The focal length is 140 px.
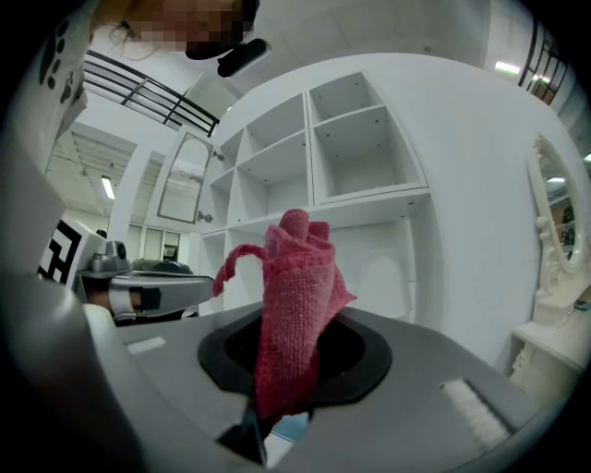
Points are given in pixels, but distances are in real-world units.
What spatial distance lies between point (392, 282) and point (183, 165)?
1.050 m

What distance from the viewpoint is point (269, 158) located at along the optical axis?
1.884 feet

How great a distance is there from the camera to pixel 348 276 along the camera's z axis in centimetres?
52.2

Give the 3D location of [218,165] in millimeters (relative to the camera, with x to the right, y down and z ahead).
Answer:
(-531, -452, 801)

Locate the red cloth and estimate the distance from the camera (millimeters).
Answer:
(294, 304), 56 millimeters

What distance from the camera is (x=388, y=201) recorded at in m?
0.291

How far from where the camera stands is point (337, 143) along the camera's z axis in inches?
19.05

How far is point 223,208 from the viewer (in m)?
0.827

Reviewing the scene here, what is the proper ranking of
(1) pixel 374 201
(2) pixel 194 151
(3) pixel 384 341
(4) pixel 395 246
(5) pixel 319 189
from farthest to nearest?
(2) pixel 194 151, (4) pixel 395 246, (5) pixel 319 189, (1) pixel 374 201, (3) pixel 384 341

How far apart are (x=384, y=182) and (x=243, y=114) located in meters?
1.808

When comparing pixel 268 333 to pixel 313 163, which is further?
pixel 313 163

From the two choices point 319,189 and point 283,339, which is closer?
point 283,339

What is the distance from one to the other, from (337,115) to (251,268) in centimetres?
90.8

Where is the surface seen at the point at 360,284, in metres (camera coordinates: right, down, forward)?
(0.167, 0.135, 0.345)

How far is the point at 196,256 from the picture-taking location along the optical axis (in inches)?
44.91

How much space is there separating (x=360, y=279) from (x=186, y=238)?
23.590 ft

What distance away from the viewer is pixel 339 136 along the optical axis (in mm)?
447

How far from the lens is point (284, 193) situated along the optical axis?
733 mm
